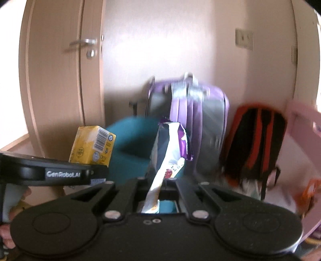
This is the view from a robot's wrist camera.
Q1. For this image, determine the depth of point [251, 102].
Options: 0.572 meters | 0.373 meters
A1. 0.572 meters

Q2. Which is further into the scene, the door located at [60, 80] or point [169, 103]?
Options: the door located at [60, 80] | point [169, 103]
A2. the door located at [60, 80]

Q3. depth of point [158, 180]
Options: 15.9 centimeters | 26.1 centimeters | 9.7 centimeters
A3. 9.7 centimeters

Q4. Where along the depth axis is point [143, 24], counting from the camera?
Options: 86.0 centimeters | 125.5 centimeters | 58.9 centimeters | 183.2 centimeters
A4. 58.9 centimeters

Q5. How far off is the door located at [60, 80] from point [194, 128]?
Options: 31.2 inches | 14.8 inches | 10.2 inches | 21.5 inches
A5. 31.2 inches

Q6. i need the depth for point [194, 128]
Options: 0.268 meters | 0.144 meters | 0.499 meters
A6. 0.499 meters

